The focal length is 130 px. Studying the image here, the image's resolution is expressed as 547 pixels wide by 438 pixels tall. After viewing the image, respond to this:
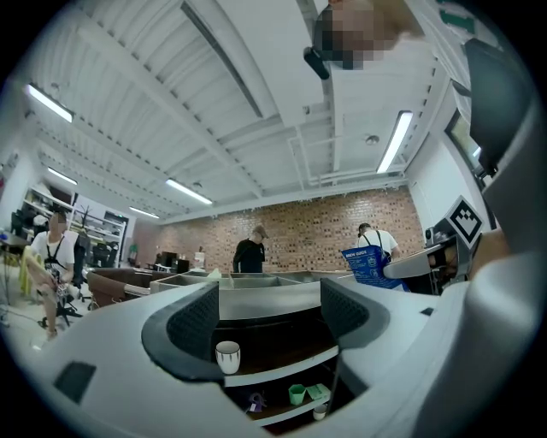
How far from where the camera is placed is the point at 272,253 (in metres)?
2.790

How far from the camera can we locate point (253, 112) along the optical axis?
1.432 meters

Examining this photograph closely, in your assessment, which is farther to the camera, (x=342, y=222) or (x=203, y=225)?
(x=203, y=225)

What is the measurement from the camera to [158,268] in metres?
3.450

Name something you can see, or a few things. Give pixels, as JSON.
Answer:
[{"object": "white cup", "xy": [228, 358]}]

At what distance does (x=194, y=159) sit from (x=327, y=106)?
238.2 cm

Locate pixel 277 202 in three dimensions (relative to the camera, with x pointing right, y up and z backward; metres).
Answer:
(0.119, 0.351, -3.127)

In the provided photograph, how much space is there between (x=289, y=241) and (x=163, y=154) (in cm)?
312.1

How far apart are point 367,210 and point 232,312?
2939 mm

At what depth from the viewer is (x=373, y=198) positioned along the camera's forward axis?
2.340 metres

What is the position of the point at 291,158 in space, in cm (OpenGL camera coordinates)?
(35.0, 109.5, -230.2)

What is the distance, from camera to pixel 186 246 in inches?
151.66

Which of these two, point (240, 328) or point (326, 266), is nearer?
point (240, 328)

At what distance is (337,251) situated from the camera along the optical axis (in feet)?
7.608

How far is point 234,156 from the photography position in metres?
2.208

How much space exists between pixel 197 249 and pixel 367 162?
499.0 cm

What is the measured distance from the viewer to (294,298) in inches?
13.02

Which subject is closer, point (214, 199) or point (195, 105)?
point (195, 105)
